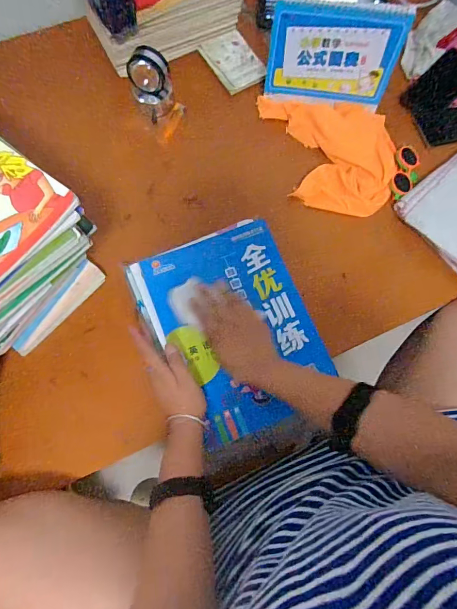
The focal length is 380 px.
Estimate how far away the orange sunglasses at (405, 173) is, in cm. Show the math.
Edges: (405, 146), (398, 200)
True span ~ 9.8 cm
Apparent span = sqrt((405 - 398)**2 + (200 - 146)**2) = 54 px
Depth = focal length * true span / apparent span = 380 * 9.8 / 54 = 69.0 cm
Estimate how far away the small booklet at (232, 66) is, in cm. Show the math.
Edges: (214, 38), (251, 86)
True span ~ 11.9 cm
Apparent span = sqrt((251 - 214)**2 + (86 - 38)**2) = 61 px
Depth = focal length * true span / apparent span = 380 * 11.9 / 61 = 74.1 cm
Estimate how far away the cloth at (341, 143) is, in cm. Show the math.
Edges: (260, 117), (385, 117)
True span ~ 22.6 cm
Apparent span = 385 - 260 = 125 px
Depth = focal length * true span / apparent span = 380 * 22.6 / 125 = 68.7 cm
